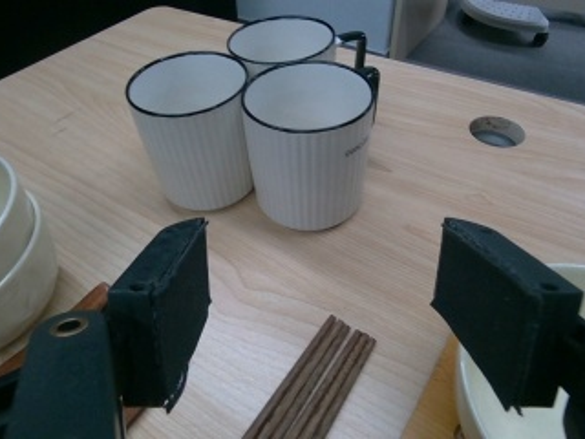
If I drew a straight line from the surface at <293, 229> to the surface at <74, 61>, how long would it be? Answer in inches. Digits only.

16.4

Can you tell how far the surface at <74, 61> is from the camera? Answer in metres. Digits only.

0.517

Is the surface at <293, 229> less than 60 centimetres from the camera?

Yes.

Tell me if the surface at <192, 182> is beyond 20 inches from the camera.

No.

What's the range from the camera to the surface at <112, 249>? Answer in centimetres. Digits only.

30.1

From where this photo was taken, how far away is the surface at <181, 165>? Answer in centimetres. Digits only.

27.9

